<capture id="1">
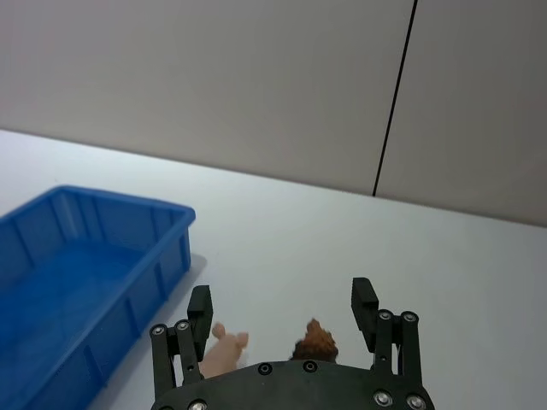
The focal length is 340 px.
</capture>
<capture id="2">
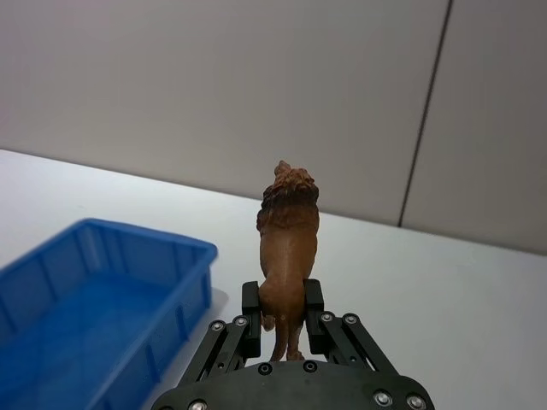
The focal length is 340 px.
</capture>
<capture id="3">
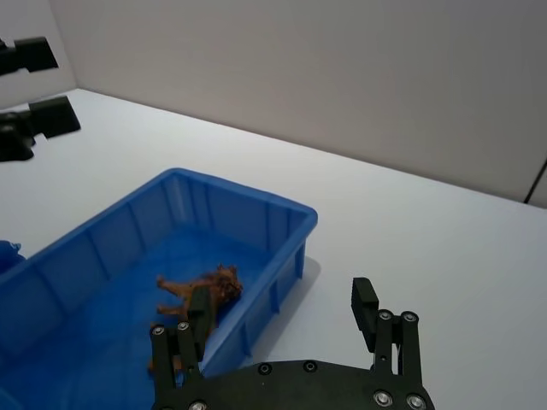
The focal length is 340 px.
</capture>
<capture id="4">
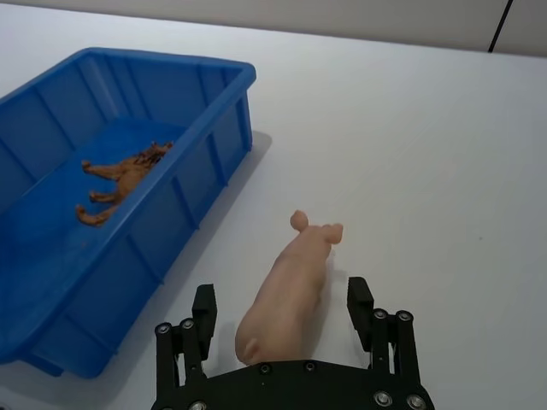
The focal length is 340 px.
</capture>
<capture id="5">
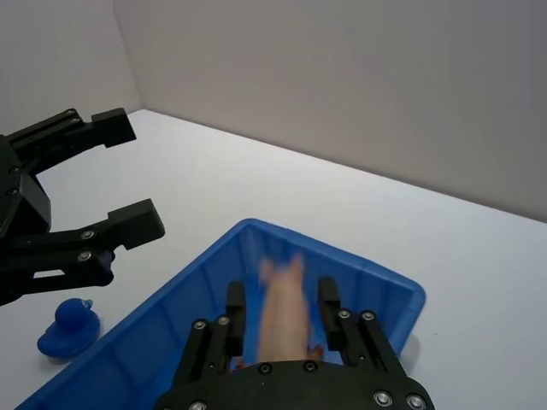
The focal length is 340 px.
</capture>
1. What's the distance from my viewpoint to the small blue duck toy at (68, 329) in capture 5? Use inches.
12.0 inches
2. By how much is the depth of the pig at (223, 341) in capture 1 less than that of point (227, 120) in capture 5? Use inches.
15.9 inches
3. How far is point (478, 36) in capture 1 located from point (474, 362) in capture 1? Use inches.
14.6 inches
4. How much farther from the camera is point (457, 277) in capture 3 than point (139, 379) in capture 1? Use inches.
2.4 inches
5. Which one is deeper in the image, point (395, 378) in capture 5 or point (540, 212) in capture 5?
point (540, 212) in capture 5
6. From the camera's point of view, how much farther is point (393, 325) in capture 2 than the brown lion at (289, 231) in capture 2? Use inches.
7.6 inches
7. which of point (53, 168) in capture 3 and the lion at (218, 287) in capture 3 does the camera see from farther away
point (53, 168) in capture 3
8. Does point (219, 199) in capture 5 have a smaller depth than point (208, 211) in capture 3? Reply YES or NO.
NO
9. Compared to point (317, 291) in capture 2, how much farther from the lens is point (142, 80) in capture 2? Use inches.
16.3 inches
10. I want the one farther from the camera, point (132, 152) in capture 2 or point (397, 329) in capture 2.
point (132, 152) in capture 2
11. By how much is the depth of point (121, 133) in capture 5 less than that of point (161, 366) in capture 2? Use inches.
4.0 inches
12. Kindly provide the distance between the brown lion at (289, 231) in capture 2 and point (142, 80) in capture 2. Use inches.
20.3 inches
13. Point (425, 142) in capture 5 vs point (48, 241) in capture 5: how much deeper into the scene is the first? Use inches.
12.0 inches
